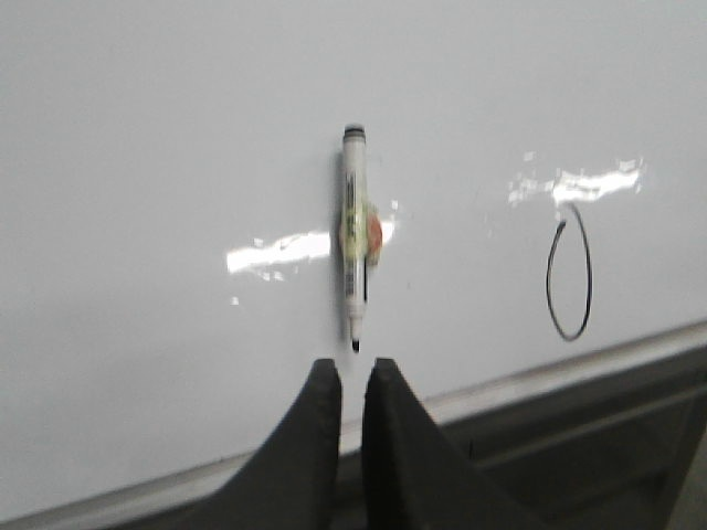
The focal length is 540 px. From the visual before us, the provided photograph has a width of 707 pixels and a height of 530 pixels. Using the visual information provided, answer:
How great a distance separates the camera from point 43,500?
11.95 inches

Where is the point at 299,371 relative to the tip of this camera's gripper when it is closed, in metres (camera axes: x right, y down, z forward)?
(-0.034, 0.049, 0.229)

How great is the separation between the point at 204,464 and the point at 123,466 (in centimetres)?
4.5

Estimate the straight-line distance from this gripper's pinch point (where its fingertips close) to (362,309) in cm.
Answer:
22.2

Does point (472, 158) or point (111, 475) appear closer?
point (111, 475)

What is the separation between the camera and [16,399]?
304mm

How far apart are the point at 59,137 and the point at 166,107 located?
0.062m

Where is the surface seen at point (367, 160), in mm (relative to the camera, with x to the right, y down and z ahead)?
(9, -55, 365)

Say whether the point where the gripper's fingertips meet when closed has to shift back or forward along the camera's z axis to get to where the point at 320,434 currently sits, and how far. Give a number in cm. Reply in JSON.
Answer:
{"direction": "back", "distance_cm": 3.4}

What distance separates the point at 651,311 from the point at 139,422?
0.370 m

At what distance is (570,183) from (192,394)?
0.301m

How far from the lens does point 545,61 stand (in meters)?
0.405

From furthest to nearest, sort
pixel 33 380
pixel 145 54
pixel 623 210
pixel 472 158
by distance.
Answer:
pixel 623 210
pixel 472 158
pixel 145 54
pixel 33 380

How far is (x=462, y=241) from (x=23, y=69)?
0.291 metres

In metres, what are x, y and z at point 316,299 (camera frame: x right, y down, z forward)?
(-0.024, 0.037, 0.351)

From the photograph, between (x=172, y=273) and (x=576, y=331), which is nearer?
(x=172, y=273)

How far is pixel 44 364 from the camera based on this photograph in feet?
1.013

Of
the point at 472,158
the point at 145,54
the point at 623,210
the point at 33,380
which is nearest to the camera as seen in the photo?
the point at 33,380

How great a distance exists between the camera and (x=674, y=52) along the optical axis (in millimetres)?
435

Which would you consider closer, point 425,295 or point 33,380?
point 33,380

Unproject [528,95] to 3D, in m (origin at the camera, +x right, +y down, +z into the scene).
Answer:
(0.128, -0.108, 0.401)

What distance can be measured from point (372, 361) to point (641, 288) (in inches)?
8.66

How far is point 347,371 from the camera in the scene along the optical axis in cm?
35.3

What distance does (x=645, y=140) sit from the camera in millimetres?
425

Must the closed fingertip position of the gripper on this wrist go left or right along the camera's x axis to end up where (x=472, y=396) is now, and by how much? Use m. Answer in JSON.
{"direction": "right", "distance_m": 0.081}

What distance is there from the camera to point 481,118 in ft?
1.280

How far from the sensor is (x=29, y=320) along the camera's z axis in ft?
1.013
